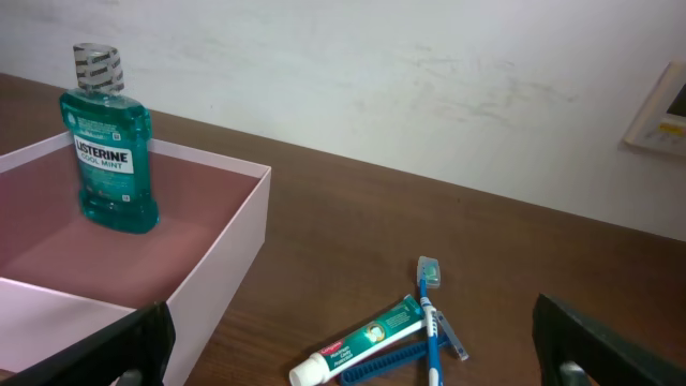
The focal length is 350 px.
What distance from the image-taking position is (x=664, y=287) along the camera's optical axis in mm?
465

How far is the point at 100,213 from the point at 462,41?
525mm

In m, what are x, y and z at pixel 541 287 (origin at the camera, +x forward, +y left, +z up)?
(0.413, -0.241, -0.114)

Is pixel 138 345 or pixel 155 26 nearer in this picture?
pixel 138 345

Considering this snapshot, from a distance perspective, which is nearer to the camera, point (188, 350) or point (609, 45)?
point (188, 350)

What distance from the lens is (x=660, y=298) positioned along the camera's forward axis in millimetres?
441

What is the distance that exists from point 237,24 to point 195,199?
0.345 metres

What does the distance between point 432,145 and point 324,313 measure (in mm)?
390

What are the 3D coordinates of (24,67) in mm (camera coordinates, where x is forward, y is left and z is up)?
(672, 615, 244)

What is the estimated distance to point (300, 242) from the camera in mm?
401

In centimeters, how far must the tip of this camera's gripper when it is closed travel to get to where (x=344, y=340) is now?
19.5

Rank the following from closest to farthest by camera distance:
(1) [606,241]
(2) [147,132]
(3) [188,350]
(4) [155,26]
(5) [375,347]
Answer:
(3) [188,350] < (5) [375,347] < (2) [147,132] < (1) [606,241] < (4) [155,26]

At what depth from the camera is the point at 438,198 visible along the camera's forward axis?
56.7 cm

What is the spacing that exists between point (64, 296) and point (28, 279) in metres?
0.170

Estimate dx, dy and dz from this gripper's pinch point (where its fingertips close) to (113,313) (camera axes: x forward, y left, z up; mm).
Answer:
(80, 115, -27)

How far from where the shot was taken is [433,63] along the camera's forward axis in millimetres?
545

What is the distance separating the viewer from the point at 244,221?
0.950 ft

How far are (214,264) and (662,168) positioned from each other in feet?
2.274

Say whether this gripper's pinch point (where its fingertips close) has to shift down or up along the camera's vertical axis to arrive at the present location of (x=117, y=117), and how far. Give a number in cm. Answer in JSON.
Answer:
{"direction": "up", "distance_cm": 9.8}

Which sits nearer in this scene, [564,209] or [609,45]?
[609,45]

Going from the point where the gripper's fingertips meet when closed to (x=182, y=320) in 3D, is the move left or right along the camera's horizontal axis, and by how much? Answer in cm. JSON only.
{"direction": "left", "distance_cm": 9.3}

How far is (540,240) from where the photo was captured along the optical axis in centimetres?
51.1

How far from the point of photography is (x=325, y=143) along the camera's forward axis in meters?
0.638

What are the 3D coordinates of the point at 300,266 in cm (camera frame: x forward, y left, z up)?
(36.6, 4.1, -7.8)

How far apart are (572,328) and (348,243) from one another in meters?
0.343

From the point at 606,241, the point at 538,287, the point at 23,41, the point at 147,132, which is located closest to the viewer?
the point at 147,132

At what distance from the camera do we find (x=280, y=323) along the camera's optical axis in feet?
0.979
